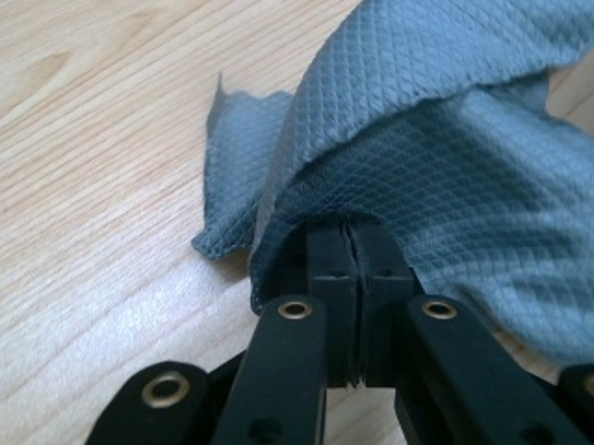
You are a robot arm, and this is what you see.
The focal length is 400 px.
(1) Which sits closer to the camera, point (281, 84) or point (503, 141), in this frame?
Solution: Point (503, 141).
(2) Quick one: depth of the cloth near (483, 186)?
Solution: 7.8 cm.
(3) Give me the range from the camera to point (138, 332).
Solution: 10.8 cm.
(4) Quick one: depth of point (12, 102)?
Solution: 14.1 cm.
(5) Camera-to-point (533, 306) range?
Solution: 8.5 cm.
